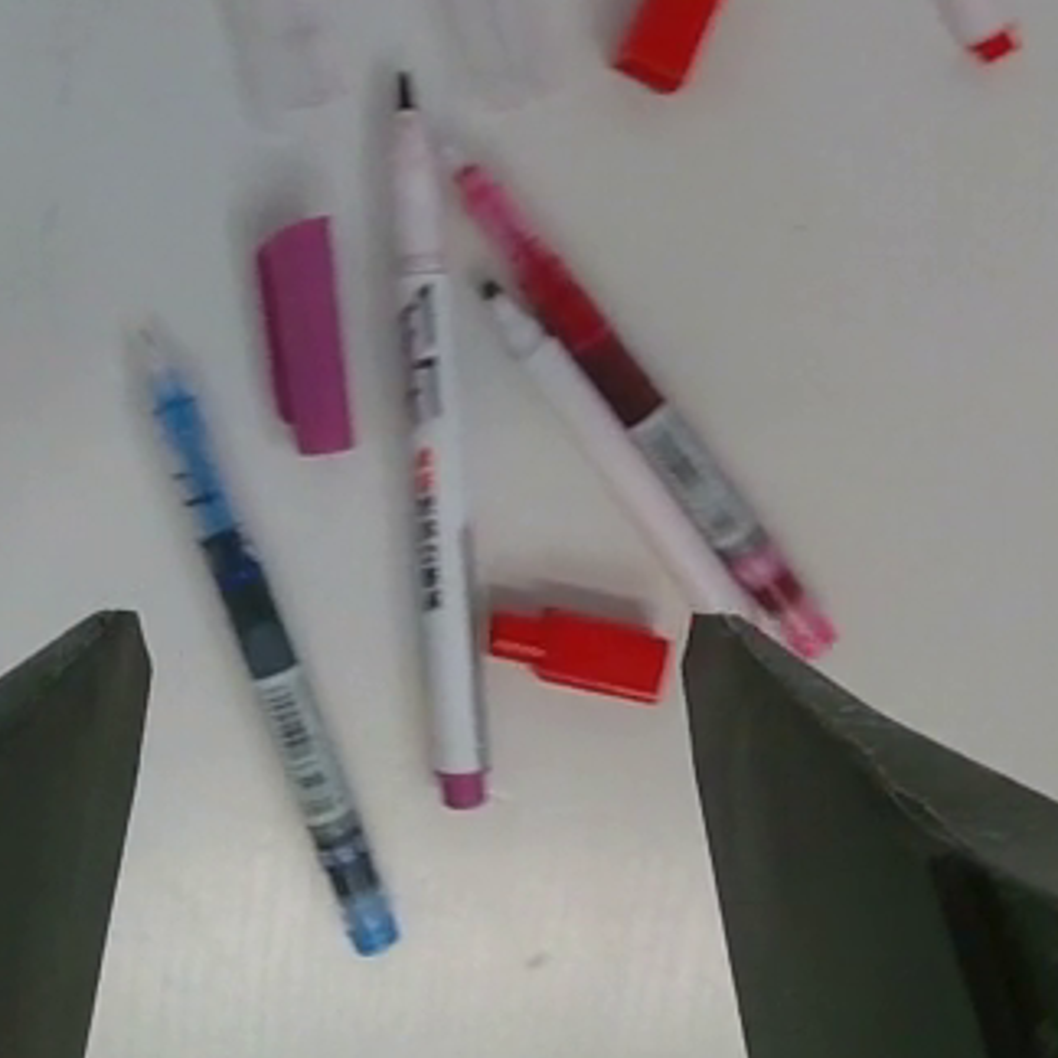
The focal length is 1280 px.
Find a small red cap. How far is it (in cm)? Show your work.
Position in the image: (586, 651)
Edges: (491, 630), (663, 670)
Size in pixels = sqrt((663 - 491)^2 + (670 - 630)^2) = 177 px
Physical size: about 3.3 cm
Distance = focal length * physical size / size in pixels = 1280 * 3.3 / 177 = 23.9 cm
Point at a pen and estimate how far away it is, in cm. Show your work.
Position in the image: (324, 798)
Edges: (143, 328), (381, 947)
Size in pixels = sqrt((381 - 143)^2 + (947 - 328)^2) = 663 px
Physical size: about 12.3 cm
Distance = focal length * physical size / size in pixels = 1280 * 12.3 / 663 = 23.7 cm
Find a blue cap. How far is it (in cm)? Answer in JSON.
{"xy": [367, 912], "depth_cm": 23.8}
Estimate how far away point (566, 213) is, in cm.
23.8
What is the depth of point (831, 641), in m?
0.250
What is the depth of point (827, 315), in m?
0.247
